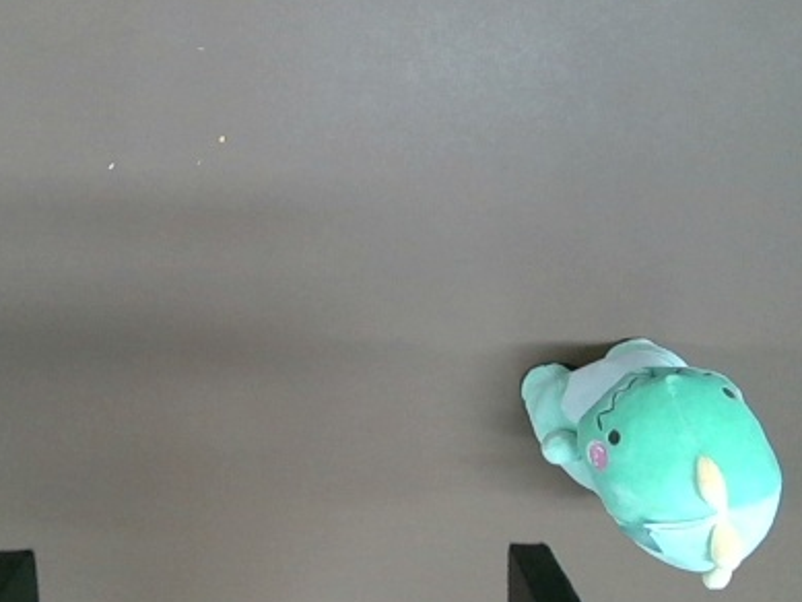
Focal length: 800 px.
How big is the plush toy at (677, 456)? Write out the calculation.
Physical size ≈ 14.9 cm
Edge pixels: (583, 367), (762, 537)
Size in the image = √((762 - 583)² + (537 - 367)²) = 247 px
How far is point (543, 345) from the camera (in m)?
0.590
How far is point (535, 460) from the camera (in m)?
0.609
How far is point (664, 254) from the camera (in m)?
0.575
